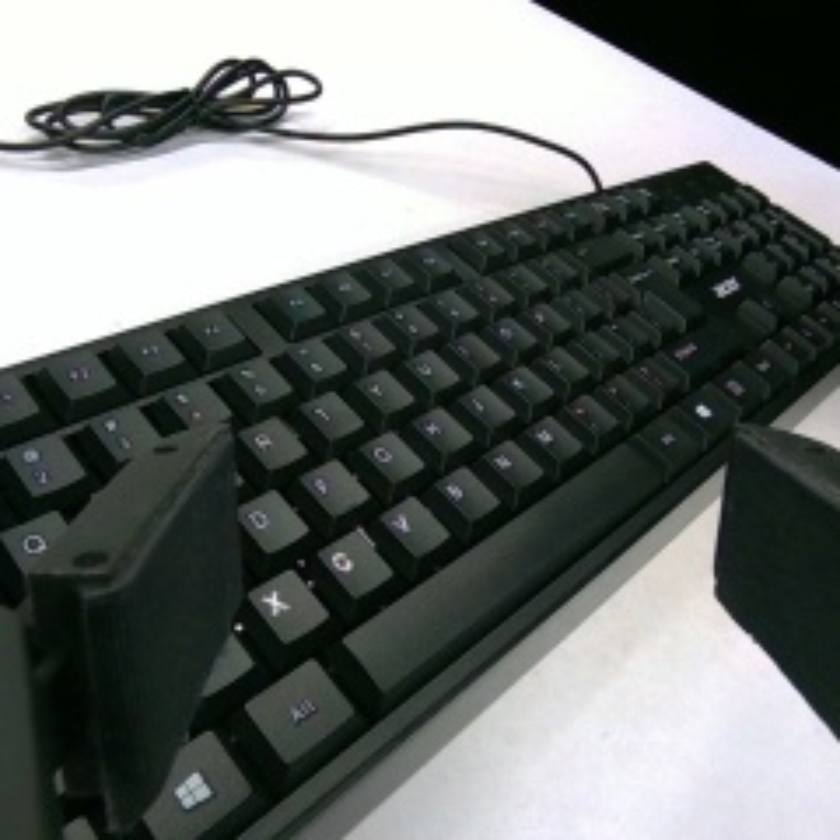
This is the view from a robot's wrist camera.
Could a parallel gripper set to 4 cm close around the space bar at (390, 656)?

yes

